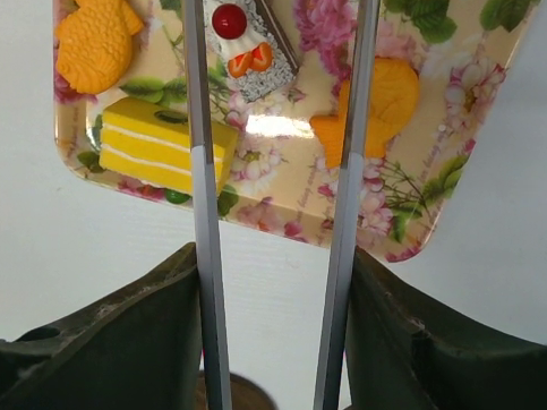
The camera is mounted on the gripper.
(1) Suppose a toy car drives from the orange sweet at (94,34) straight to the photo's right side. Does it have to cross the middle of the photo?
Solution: Yes
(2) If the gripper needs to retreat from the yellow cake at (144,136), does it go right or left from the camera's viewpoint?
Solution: Right
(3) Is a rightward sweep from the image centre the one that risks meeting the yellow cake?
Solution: No
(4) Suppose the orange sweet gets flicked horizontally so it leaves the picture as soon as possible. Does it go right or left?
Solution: Left
